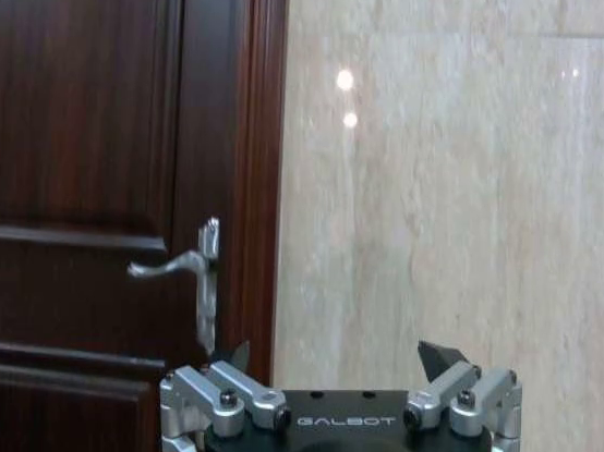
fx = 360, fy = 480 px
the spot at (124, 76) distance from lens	561 mm
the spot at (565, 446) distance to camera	365 mm
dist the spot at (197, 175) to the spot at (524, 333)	455 mm
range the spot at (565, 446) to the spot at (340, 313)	264 mm
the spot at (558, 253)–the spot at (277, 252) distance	310 mm
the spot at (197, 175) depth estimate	537 mm
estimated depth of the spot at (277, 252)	410 mm
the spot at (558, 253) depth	373 mm
